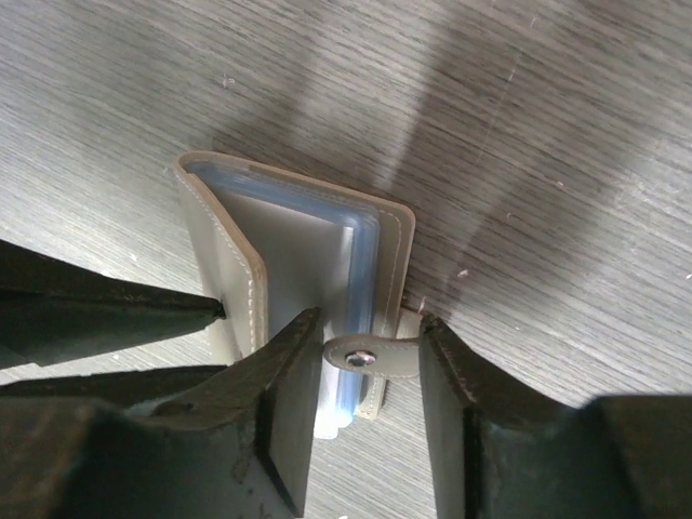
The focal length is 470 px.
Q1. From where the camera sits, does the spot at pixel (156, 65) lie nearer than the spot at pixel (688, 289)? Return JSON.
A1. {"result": false}

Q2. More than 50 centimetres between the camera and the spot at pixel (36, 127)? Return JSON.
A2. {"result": false}

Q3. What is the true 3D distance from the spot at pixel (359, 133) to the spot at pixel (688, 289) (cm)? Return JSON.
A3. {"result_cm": 10.1}

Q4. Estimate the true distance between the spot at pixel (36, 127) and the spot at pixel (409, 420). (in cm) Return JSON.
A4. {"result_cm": 19.2}

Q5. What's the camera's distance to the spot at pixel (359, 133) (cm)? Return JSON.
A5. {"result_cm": 13.6}

